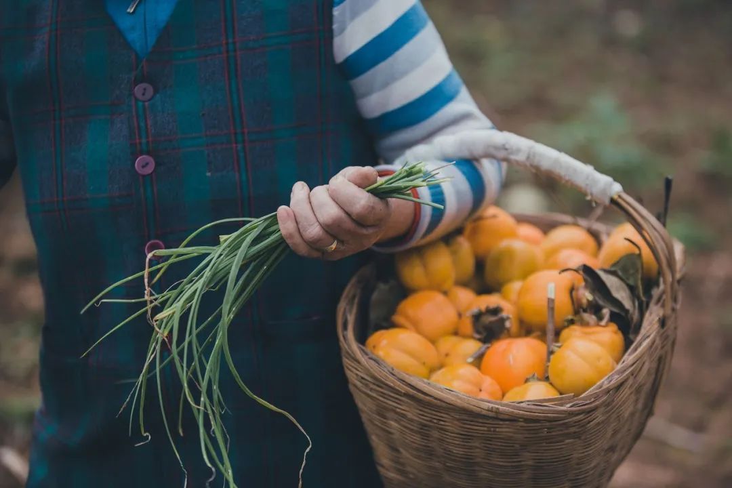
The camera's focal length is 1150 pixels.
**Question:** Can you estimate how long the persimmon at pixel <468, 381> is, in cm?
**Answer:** Around 6.4 cm long.

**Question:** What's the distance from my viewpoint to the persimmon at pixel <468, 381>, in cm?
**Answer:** Maybe 104.4 cm.

